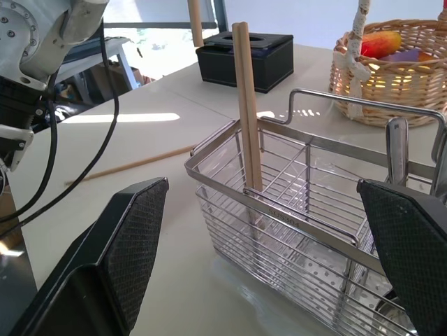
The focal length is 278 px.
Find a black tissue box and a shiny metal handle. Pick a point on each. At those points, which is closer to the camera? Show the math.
Black tissue box: at (275, 62), depth ≈ 59.6 cm
Shiny metal handle: at (396, 150), depth ≈ 18.4 cm
Comparison: 18.4 < 59.6
Closer to the camera: shiny metal handle
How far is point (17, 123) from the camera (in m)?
0.25
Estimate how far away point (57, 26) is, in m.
0.23
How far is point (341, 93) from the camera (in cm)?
47.3
